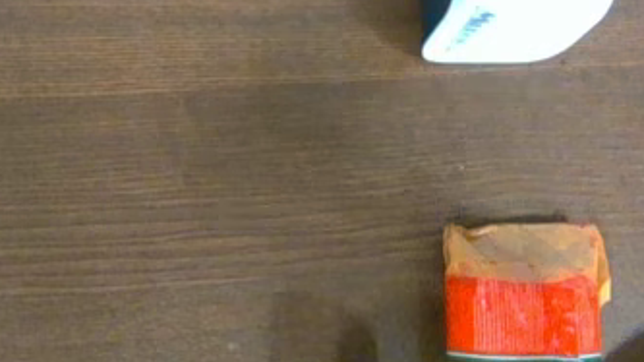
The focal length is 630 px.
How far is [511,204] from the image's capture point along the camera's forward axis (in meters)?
0.384

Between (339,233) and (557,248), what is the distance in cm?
12.1

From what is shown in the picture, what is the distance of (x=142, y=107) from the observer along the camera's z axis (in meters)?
0.333

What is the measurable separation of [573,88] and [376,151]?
0.442 feet

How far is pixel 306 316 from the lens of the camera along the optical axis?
13.27 inches

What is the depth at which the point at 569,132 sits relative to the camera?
0.404 metres

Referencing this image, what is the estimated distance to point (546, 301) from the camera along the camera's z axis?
345 millimetres

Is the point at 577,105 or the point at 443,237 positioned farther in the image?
the point at 577,105

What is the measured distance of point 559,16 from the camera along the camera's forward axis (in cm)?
35.0

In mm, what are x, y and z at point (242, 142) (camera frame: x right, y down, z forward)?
(-44, -21, 345)

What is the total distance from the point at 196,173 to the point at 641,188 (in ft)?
0.881

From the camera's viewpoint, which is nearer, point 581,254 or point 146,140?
point 146,140

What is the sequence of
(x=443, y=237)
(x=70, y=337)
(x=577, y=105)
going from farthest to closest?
(x=577, y=105), (x=443, y=237), (x=70, y=337)

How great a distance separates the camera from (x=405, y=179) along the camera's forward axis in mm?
368

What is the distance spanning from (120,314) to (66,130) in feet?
0.333

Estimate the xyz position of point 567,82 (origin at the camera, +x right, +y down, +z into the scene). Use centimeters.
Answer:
(14.6, -5.9, 41.1)

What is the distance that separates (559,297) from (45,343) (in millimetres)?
267

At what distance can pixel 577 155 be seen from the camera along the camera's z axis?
0.403 m

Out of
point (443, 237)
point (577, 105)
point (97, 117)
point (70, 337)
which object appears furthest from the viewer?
point (577, 105)

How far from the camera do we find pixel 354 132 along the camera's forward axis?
0.365m

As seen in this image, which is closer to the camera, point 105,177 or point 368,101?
point 105,177

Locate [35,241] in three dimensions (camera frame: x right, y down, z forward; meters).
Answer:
(-0.147, 0.031, 0.304)

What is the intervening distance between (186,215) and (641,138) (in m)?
0.282
